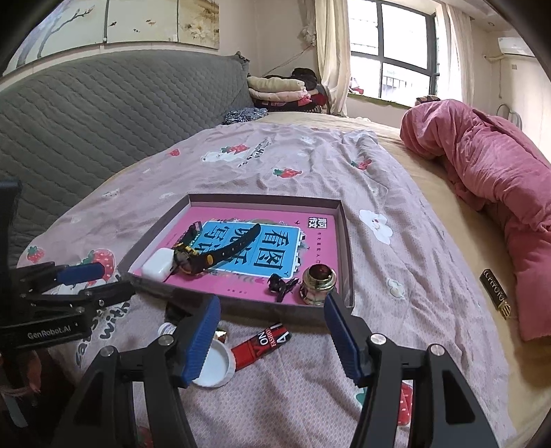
Question: Next, the distance between the white earbud case seen at (158, 265) and the black-yellow watch seen at (206, 256). (Unit: centimetres) Answer in JSON.
Answer: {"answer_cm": 7.4}

Question: Next, the distance between the shallow grey box seen at (348, 256) and the white cap seen at (215, 364). (Unit: centimetres) Answer in JSON.
Answer: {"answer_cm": 19.8}

Question: Next, the distance between point (329, 203) and the brass fitting seen at (318, 284). (Unit: centimetres) Answer in JSON.
Answer: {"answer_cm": 19.7}

